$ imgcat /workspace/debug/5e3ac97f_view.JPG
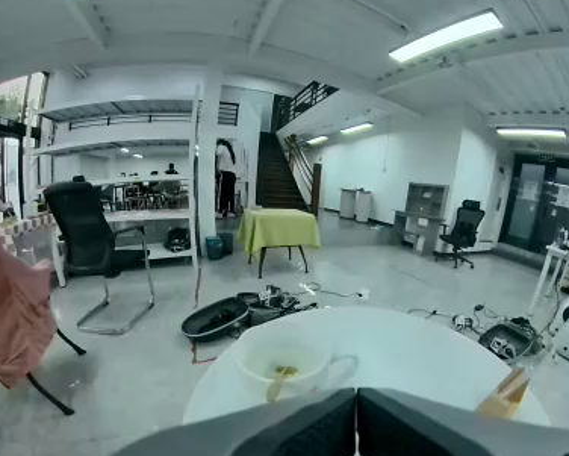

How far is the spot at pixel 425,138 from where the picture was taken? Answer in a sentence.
The spot at pixel 425,138 sits 3.7 metres from the camera.
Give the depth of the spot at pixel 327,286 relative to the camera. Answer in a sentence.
Seen from the camera, the spot at pixel 327,286 lies at a depth of 2.1 metres.
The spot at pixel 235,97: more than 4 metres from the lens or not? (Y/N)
Y
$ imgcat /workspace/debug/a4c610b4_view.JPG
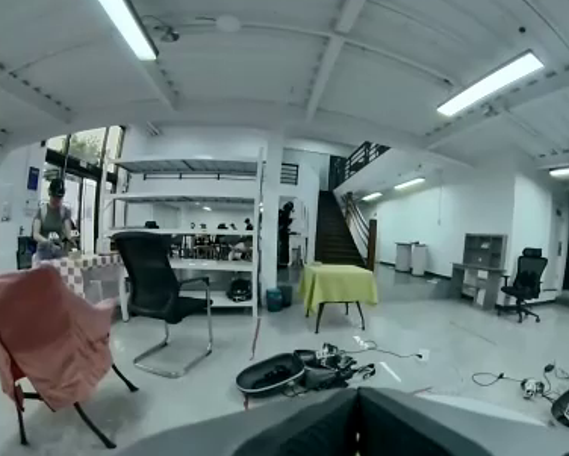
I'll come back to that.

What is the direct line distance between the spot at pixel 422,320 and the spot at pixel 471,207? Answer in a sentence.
Measured in 3D, the distance from the spot at pixel 422,320 to the spot at pixel 471,207 is 2.6 metres.
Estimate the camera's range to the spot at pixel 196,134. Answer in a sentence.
The range from the camera to the spot at pixel 196,134 is 6.6 metres.
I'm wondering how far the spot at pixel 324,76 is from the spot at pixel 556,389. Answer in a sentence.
A string stretched from the spot at pixel 556,389 to the spot at pixel 324,76 would measure 3.5 metres.
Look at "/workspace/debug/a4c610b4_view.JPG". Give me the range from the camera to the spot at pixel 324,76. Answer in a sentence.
The camera is separated from the spot at pixel 324,76 by 2.3 metres.
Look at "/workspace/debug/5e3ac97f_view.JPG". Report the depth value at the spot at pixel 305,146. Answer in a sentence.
The range from the camera to the spot at pixel 305,146 is 6.6 metres.
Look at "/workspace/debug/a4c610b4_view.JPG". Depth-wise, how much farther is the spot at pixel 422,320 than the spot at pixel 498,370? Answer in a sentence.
The extra depth of the spot at pixel 422,320 over the spot at pixel 498,370 is 1.3 metres.
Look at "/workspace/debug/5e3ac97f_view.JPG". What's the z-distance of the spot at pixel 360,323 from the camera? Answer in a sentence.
From the lens, the spot at pixel 360,323 is about 0.4 metres away.
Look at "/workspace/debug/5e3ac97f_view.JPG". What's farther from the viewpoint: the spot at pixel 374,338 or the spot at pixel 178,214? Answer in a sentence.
Given the spot at pixel 374,338 and the spot at pixel 178,214, the farther one from the lens is the spot at pixel 178,214.
